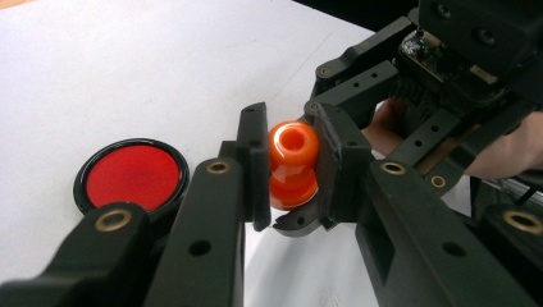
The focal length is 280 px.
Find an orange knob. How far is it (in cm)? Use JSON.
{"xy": [292, 138], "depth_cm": 10.3}
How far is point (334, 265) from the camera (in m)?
0.179
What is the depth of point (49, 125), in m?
0.207
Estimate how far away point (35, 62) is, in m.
0.248
